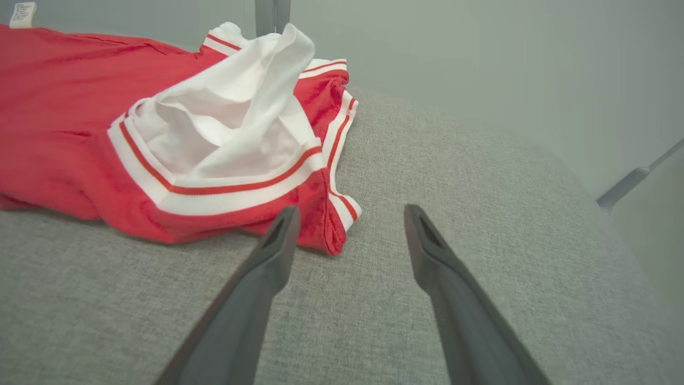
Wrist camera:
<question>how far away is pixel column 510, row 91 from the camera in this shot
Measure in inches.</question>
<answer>22.0</answer>
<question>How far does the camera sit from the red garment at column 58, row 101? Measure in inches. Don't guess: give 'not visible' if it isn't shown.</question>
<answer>7.5</answer>
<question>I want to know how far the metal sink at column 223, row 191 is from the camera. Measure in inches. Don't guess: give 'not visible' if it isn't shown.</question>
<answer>not visible</answer>
